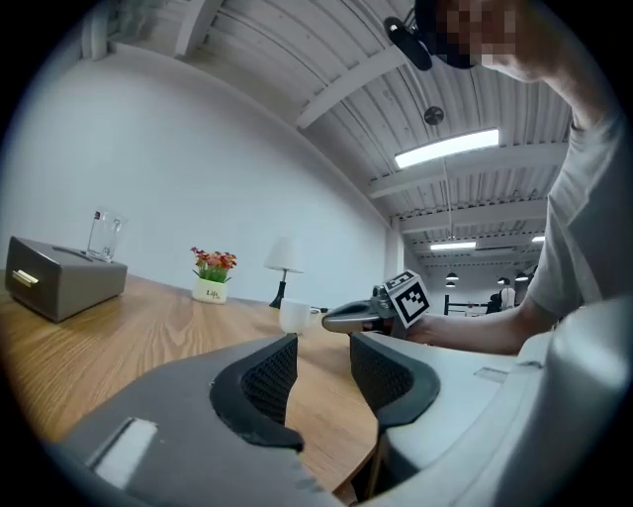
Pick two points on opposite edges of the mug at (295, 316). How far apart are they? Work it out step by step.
Real span ~ 7.3 cm
Edge pixels: (280, 314), (309, 319)
Span in the image = sqrt((309 - 280)**2 + (319 - 314)**2) = 29 px
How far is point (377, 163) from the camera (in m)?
2.129
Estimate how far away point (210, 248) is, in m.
1.005
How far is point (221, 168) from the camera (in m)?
1.039
